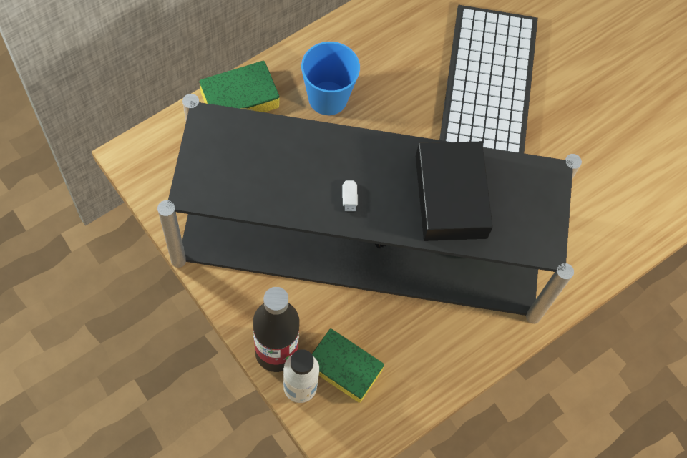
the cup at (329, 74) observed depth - 1.68 meters.
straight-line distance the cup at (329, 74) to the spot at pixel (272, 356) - 0.48 meters.
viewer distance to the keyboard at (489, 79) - 1.70 meters.
